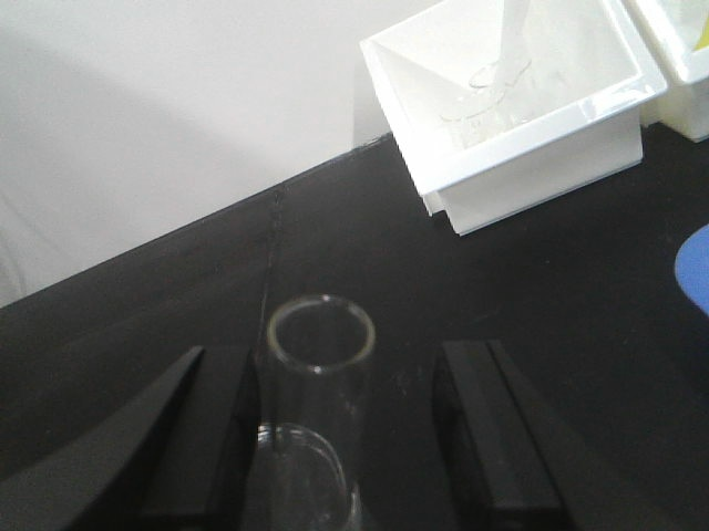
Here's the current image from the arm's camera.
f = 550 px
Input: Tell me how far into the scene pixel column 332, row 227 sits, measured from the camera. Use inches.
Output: Estimated at 19.1 inches.
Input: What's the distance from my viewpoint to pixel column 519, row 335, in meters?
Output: 0.285 meters.
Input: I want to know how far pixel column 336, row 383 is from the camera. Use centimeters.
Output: About 10.1 centimeters.
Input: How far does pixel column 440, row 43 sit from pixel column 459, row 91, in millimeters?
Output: Just about 48 millimeters.
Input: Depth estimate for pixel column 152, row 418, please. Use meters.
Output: It's about 0.085 meters away.
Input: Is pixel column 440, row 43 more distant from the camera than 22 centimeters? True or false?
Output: true
